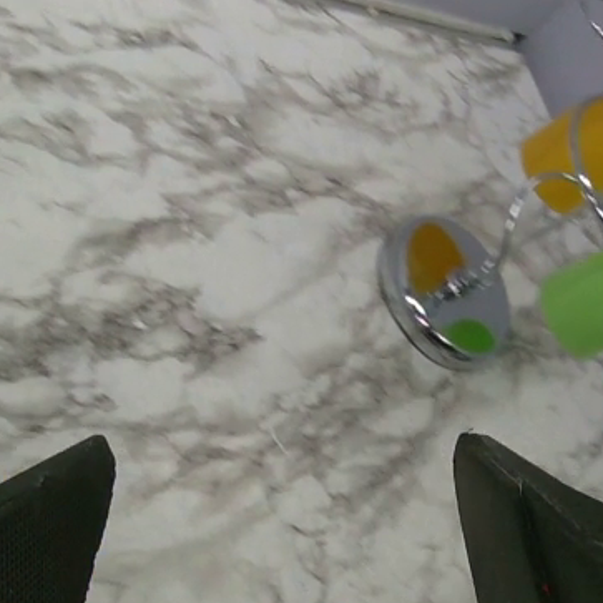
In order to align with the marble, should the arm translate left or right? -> left
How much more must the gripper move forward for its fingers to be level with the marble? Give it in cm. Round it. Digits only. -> 32
